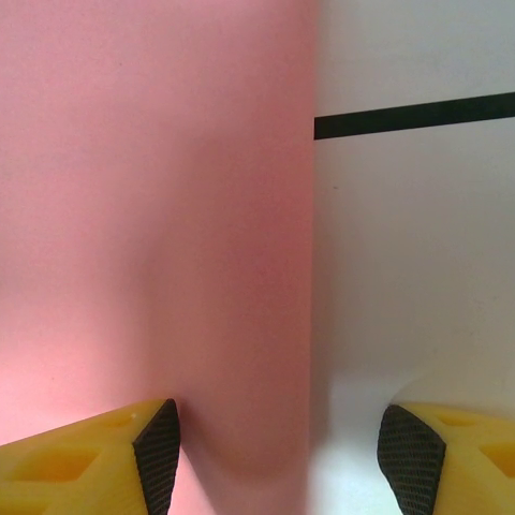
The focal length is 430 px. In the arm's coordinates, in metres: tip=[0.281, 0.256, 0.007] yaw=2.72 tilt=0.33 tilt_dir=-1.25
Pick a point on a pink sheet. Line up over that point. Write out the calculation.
Pink sheet: pixel (123, 142)
Spot straight below the gripper: (286, 418)
Gap right in the picture: about -0.032 m
Gap up in the picture: about 0.059 m
Picture right, in the arm's axes = (cos(yaw), sin(yaw)) = (cos(2.72), sin(2.72)) = (-0.912, 0.409)
Picture up, in the arm's axes = (-sin(yaw), cos(yaw)) = (-0.409, -0.912)
Move = gap right * picture right + gap up * picture up = -0.032 * (-0.912, 0.409) + 0.059 * (-0.409, -0.912) = (0.005, -0.067) m
New position = tip + move = (0.281, 0.256) + (0.005, -0.067) = (0.286, 0.189) m
Length of the move = sqrt(0.005^2 + (-0.067)^2) = 0.067 m
Lined up already (within 0.02 m)? 0.067 >= 0.02, so no
